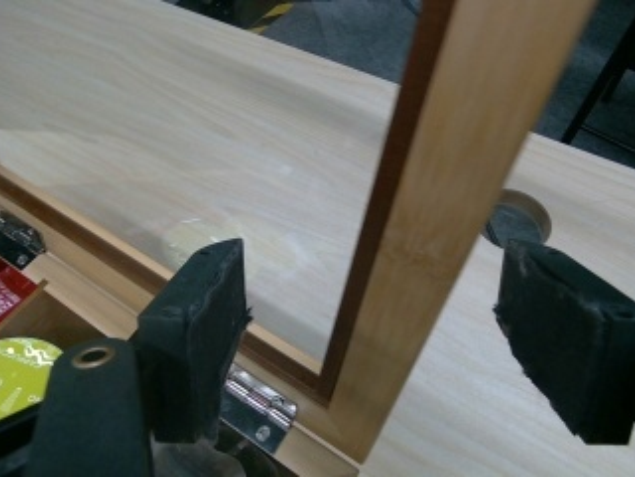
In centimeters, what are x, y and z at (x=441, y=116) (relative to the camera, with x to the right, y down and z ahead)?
(2.2, -2.1, 7.4)

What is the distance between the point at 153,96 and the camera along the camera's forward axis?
361mm

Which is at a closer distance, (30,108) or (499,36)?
(499,36)

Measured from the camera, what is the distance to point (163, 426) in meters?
0.073

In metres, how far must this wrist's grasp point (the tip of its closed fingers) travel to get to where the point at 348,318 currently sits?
0.016

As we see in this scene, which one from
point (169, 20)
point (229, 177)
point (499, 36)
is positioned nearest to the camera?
point (499, 36)

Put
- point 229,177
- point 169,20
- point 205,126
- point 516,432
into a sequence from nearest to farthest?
1. point 516,432
2. point 229,177
3. point 205,126
4. point 169,20

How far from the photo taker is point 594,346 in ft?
0.208

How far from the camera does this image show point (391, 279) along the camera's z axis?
9.9 centimetres

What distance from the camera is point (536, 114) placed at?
0.221 feet

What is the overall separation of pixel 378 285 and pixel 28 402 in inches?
5.70

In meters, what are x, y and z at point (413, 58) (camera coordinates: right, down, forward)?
(0.016, -0.031, 0.073)

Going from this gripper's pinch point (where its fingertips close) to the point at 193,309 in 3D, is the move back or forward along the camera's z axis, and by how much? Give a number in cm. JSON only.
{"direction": "back", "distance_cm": 4.1}

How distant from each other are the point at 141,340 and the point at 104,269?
0.120 metres

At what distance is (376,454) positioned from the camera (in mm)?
211

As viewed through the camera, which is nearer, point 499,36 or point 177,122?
point 499,36

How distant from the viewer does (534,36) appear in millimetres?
62

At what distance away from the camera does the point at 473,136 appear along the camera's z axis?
73mm

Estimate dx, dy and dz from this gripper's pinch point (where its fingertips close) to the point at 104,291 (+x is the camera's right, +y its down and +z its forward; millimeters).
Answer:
(-102, 16, 71)

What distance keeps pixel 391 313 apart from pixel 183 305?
0.052 meters

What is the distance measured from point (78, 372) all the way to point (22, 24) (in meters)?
0.495

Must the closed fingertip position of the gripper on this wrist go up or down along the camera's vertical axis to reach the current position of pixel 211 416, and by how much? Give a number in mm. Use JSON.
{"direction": "down", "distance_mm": 25}

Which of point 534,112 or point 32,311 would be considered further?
point 32,311

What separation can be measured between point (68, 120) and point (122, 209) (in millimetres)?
111

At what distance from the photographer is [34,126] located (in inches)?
13.71

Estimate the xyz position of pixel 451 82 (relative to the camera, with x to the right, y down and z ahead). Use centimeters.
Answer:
(2.2, -2.6, 7.1)
